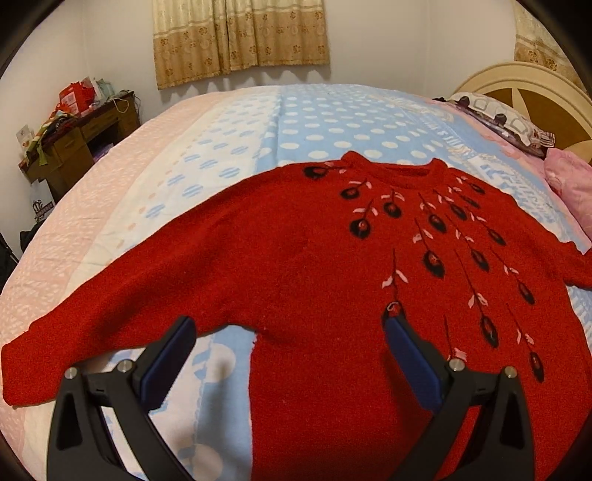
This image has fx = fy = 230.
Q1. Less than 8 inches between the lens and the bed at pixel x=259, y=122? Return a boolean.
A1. False

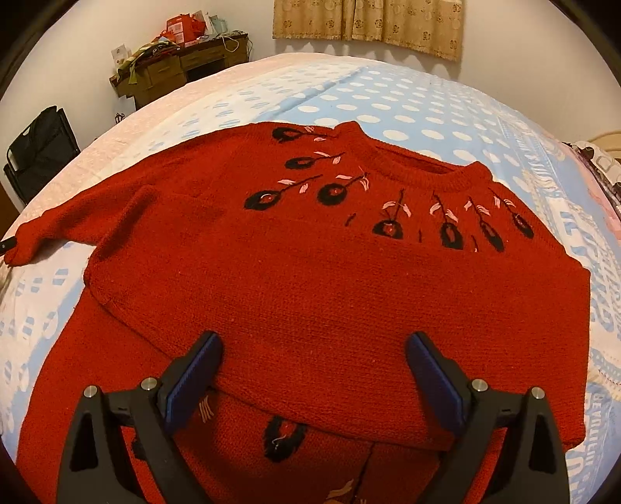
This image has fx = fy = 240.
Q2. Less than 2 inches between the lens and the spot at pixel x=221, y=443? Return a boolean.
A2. False

